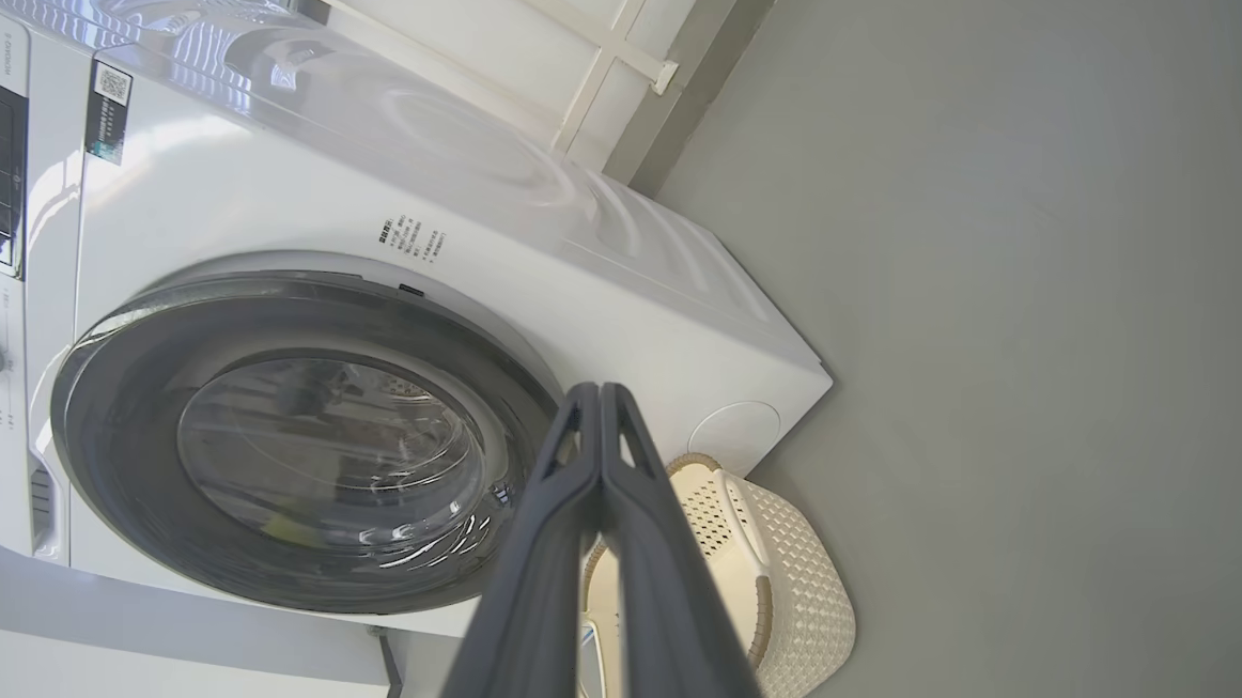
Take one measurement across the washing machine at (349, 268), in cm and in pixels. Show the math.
True size ≈ 58.2 cm
Opposite edges: (293, 609), (384, 60)
Size in the image = sqrt((384 - 293)^2 + (609 - 60)^2) = 556 px
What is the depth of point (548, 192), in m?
0.516
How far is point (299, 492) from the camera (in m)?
0.567
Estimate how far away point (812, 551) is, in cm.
43.1
